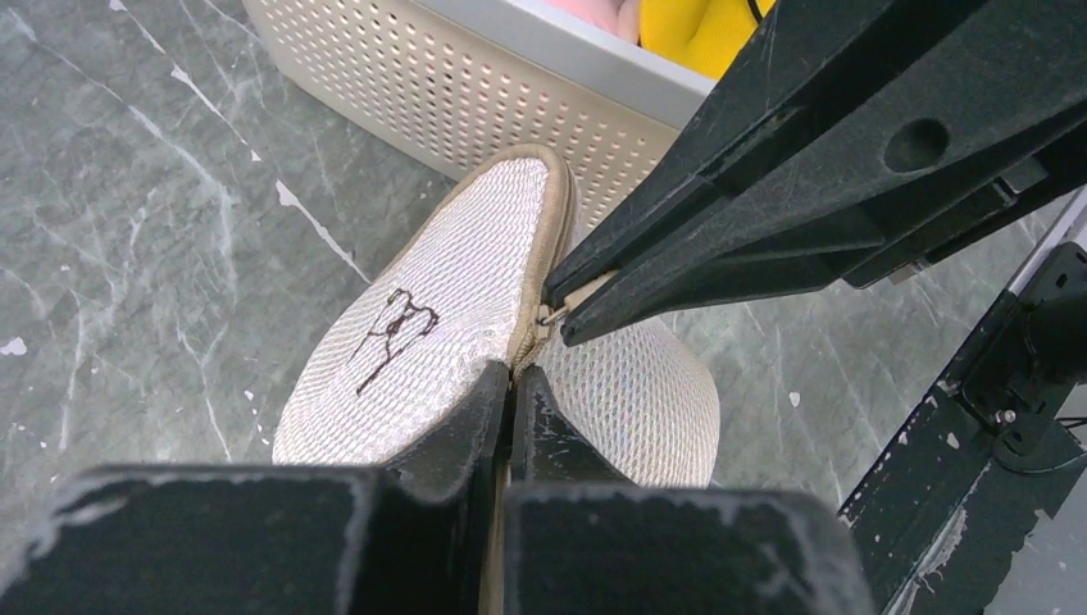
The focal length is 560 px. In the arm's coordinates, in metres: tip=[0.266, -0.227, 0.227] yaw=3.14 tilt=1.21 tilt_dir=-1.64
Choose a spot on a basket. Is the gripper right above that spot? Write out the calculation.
Basket: at (458, 95)
Spot straight below the gripper: (479, 443)
Error right in the picture ~ -0.024 m
Error up in the picture ~ 0.170 m
Picture right, in the arm's axes = (cos(yaw), sin(yaw)) = (cos(3.14), sin(3.14)) = (-1.000, 0.002)
Picture up, in the arm's axes = (-sin(yaw), cos(yaw)) = (-0.002, -1.000)
Move = error right * picture right + error up * picture up = -0.024 * (-1.000, 0.002) + 0.170 * (-0.002, -1.000) = (0.024, -0.170) m
New position = tip + move = (0.266, -0.227) + (0.024, -0.170) = (0.290, -0.397) m
Distance to move = sqrt(0.024**2 + (-0.170)**2) = 0.172 m
Lined up (within 0.02 m)? 0.172 >= 0.02, so no
